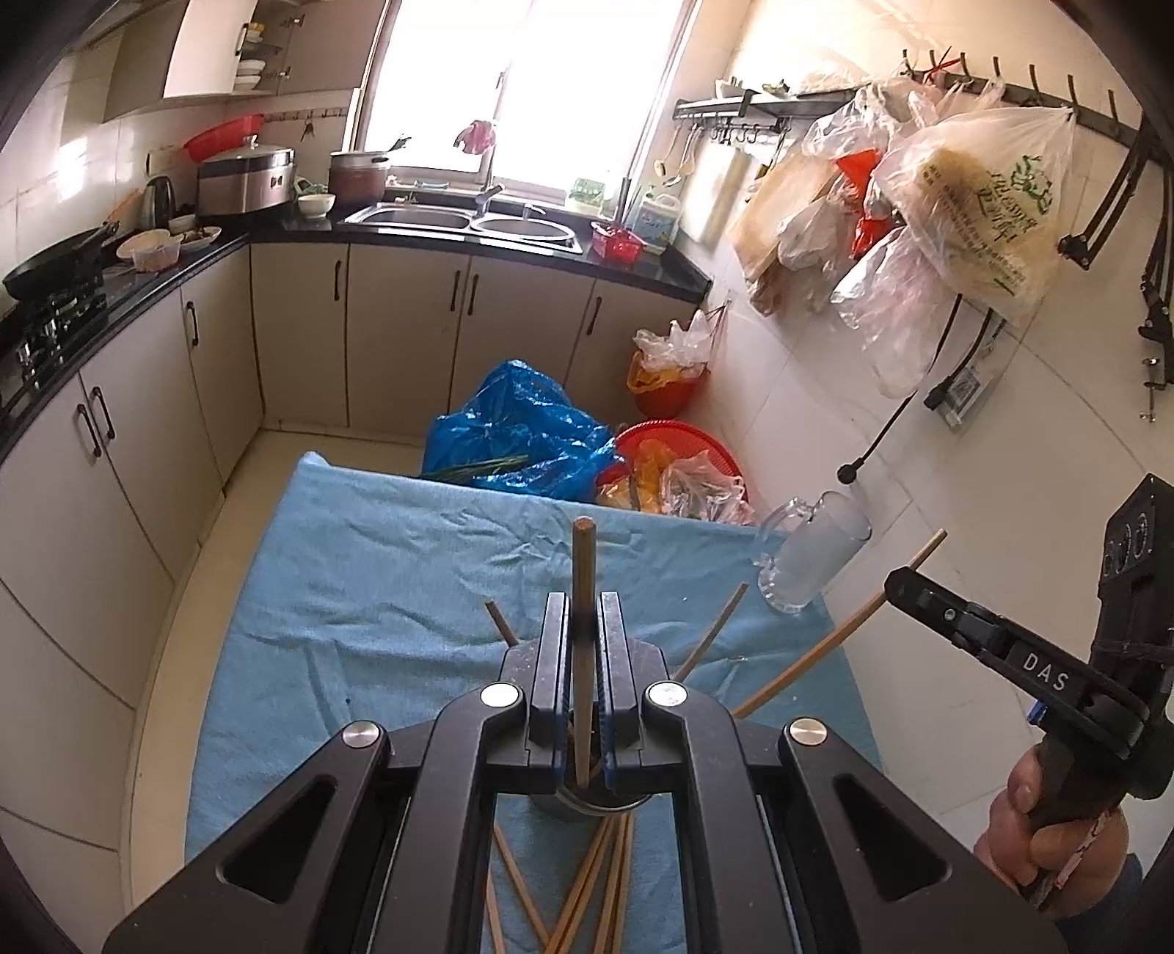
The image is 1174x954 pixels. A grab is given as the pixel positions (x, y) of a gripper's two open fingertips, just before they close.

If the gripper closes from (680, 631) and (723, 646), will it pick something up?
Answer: Yes

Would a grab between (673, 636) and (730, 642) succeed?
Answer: Yes

